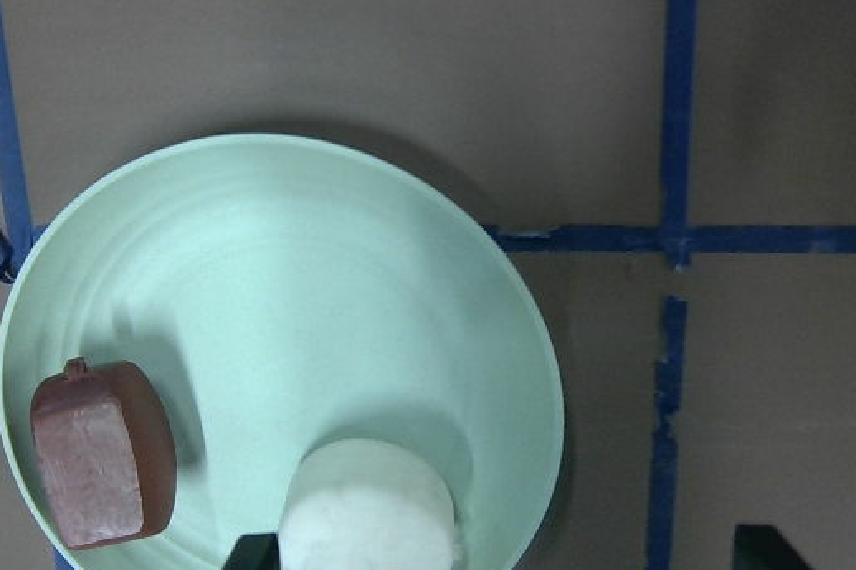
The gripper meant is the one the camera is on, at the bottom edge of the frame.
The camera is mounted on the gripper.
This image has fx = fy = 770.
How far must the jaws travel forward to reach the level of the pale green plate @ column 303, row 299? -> Approximately 121 mm
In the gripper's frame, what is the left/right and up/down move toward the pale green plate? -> Left by 64 mm and up by 36 mm
